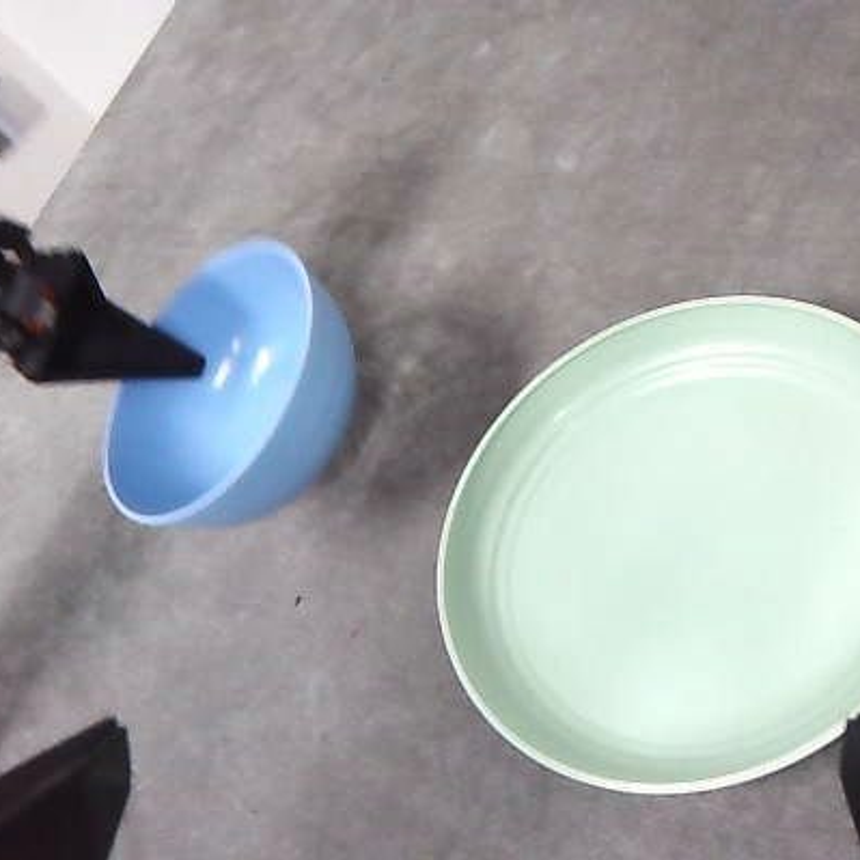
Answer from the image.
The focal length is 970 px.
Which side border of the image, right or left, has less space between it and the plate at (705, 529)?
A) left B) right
B
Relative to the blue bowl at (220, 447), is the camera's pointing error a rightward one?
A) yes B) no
A
